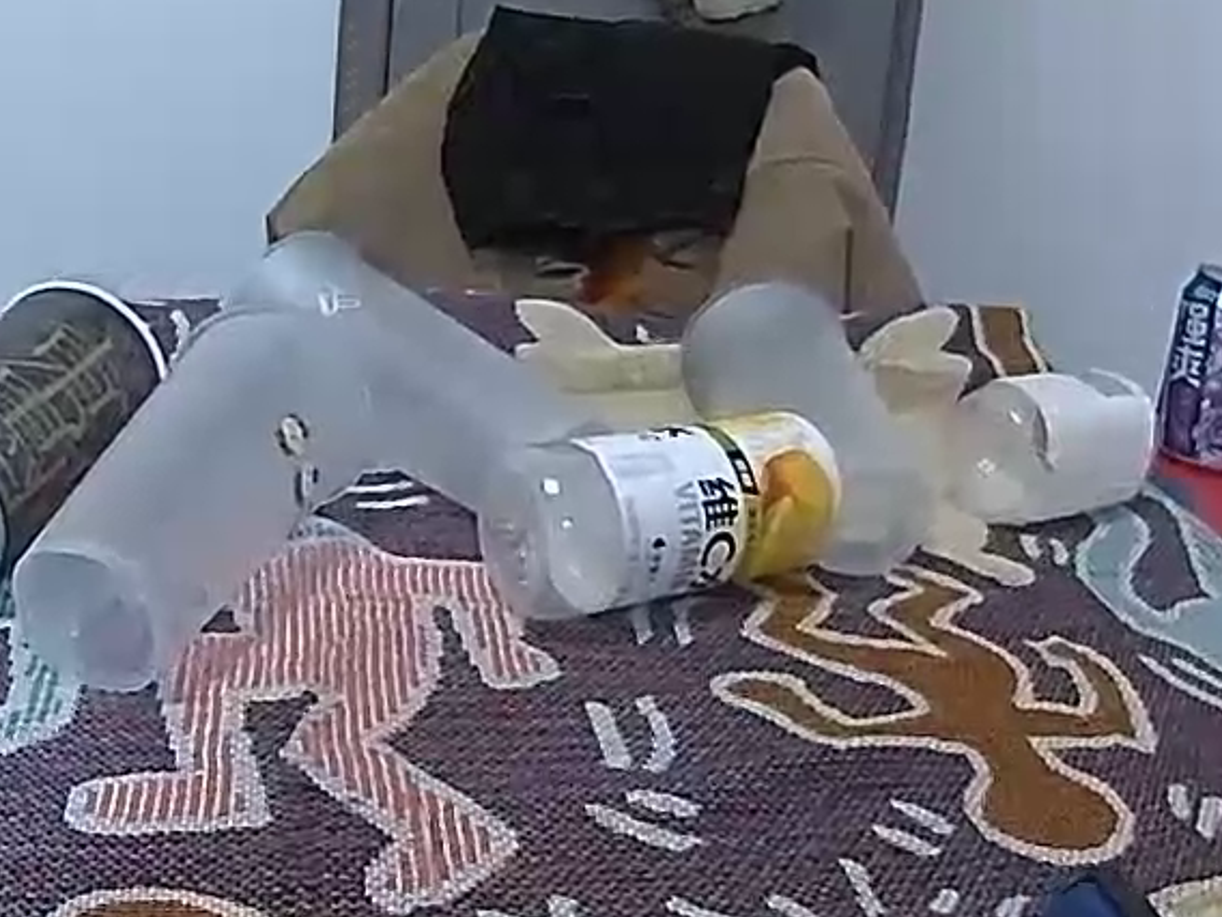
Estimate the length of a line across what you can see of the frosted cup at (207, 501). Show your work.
Real size ≈ 6.7 cm
Opposite edges: (121, 435), (273, 552)
Size in pixels = √((273 - 121)² + (552 - 435)²) = 192 px
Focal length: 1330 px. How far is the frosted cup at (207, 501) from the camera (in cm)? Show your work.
Depth = focal length × real size / size in pixels = 1330 × 6.7 / 192 = 46.4 cm
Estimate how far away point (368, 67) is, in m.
1.81
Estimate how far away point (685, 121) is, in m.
1.13
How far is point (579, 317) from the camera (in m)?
0.71
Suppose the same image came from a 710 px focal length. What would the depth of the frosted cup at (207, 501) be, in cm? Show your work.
Depth = focal length × real size / size in pixels = 710 × 6.7 / 192 = 24.8 cm
